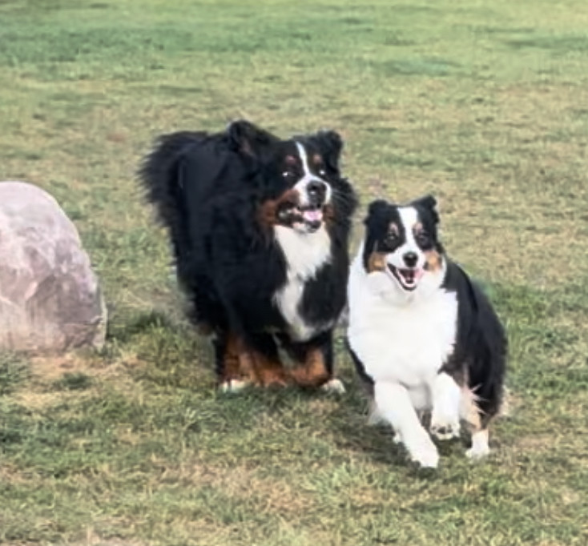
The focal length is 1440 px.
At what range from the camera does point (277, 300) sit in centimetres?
511

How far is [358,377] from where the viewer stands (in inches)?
199

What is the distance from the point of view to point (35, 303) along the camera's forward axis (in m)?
5.47

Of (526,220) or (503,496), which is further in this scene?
(526,220)

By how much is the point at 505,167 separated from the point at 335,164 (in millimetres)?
4490

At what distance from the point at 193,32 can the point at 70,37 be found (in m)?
1.45

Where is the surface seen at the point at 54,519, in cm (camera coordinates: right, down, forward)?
(-67, 69, 405)

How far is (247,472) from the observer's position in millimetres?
4445

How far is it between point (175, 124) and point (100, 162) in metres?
1.64

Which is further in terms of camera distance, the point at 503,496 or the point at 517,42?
the point at 517,42

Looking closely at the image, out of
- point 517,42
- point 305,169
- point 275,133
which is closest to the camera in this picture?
point 305,169

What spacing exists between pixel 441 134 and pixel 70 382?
584 centimetres

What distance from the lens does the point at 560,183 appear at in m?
8.82

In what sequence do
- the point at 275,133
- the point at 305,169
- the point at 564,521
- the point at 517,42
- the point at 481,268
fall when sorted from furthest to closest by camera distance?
the point at 517,42 → the point at 275,133 → the point at 481,268 → the point at 305,169 → the point at 564,521

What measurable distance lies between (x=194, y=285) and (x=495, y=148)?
495 cm

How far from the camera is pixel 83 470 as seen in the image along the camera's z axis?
4.43 meters

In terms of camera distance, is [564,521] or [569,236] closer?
[564,521]

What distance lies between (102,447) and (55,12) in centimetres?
1411

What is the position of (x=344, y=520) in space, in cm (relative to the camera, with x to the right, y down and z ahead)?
(14, 70, 408)

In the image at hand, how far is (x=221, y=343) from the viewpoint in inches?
212

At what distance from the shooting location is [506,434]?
15.6 feet

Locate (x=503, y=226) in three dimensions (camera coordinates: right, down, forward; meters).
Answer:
(1.13, -0.25, 7.78)

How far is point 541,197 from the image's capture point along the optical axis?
8.48m
